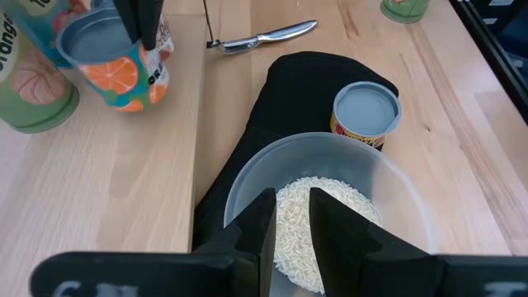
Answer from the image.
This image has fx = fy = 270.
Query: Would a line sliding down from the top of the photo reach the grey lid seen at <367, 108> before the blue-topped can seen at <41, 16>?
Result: no
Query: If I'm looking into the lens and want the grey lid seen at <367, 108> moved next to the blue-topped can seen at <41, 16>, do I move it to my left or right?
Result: right
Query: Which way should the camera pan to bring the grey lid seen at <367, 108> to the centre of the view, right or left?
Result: right
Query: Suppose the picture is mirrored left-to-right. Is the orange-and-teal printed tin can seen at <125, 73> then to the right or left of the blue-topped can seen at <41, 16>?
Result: left
